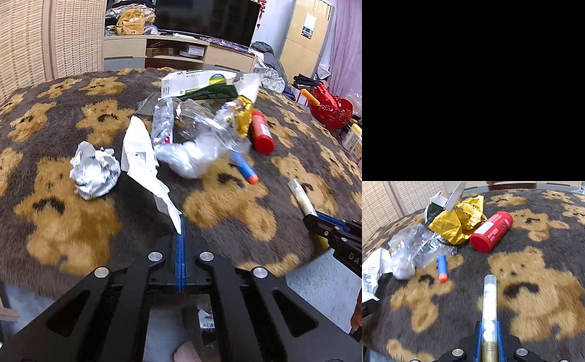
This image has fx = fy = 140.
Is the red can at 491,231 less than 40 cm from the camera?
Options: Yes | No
Yes
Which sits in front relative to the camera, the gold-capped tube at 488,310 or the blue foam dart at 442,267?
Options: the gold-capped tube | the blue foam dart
the gold-capped tube
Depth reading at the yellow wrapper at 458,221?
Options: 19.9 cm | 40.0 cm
19.9 cm
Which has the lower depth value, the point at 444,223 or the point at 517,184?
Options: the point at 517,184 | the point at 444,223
the point at 444,223
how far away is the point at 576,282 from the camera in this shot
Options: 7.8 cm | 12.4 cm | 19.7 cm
12.4 cm
